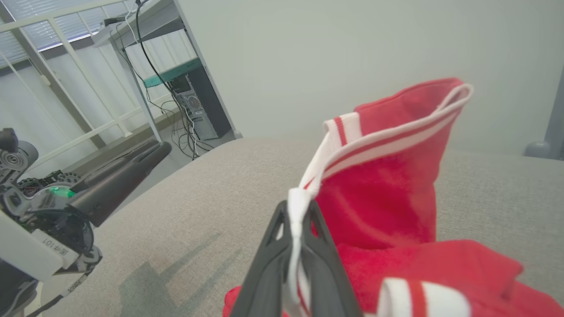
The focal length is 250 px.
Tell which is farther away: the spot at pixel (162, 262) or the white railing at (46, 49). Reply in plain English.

It would be the white railing at (46, 49).

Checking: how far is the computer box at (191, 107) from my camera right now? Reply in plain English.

Estimated at 1.590 m.

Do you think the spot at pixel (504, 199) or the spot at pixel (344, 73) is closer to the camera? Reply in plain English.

The spot at pixel (504, 199) sits closer.

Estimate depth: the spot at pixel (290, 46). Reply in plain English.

Depth: 0.728 m.

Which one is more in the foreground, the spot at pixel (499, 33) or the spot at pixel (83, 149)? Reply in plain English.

Closer: the spot at pixel (499, 33)

